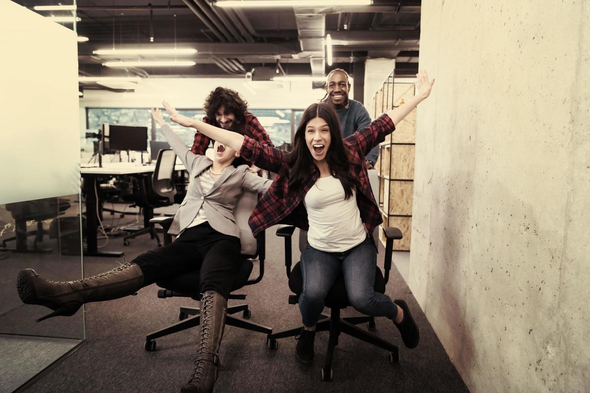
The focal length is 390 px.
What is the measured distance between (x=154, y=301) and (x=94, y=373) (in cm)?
92

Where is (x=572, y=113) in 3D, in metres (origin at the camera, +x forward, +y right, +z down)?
(1.01, 0.73, -0.22)

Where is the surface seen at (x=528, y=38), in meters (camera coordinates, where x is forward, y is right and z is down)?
(1.23, 0.74, -0.50)

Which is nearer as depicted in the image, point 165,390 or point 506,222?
point 506,222

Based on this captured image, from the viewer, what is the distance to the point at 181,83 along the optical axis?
37.1 feet

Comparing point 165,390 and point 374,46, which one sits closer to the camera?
point 165,390

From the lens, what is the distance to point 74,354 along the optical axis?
1.99 m

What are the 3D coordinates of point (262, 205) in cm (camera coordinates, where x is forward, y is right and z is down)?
(198, -17, 5)

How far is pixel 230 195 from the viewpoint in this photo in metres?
2.17

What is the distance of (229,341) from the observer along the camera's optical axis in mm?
2164

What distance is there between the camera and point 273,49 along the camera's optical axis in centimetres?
785

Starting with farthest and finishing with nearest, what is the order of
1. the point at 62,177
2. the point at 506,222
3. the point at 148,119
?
1. the point at 148,119
2. the point at 62,177
3. the point at 506,222

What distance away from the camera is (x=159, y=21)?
8.00 m

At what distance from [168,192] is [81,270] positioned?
2267mm

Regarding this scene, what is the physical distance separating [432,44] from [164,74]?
10036 mm

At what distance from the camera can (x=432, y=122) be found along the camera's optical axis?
2.33 metres

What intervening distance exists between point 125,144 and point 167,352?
167 inches

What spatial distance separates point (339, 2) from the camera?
4707 mm

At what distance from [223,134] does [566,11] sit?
1.39 metres

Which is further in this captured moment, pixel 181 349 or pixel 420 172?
pixel 420 172

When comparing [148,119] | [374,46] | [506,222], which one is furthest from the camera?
[148,119]

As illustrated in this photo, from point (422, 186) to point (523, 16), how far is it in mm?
1390

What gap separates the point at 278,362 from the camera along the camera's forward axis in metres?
1.94
